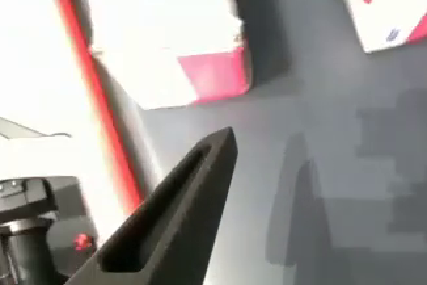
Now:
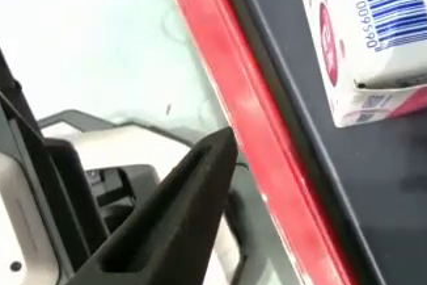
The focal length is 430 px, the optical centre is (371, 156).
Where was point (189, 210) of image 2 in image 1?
on the gripper
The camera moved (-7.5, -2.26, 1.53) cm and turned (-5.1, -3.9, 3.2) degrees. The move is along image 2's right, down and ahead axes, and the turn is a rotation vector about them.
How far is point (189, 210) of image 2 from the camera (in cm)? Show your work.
Match in image 1: it moves with the camera, so can't triangulate
Estimated depth ≈ 9.0 cm
